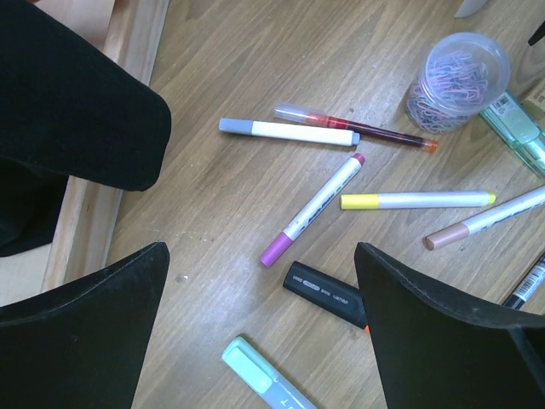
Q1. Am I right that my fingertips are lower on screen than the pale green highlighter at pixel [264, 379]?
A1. no

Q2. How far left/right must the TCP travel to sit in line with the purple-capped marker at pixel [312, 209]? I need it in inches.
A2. right by 1.5in

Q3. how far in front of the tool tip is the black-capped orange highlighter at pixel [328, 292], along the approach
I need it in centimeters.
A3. around 3.7cm

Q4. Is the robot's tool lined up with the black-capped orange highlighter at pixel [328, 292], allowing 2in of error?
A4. no

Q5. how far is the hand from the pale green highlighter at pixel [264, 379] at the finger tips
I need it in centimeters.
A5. around 15.8cm

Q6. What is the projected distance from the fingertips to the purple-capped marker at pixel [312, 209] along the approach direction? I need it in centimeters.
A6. around 9.6cm

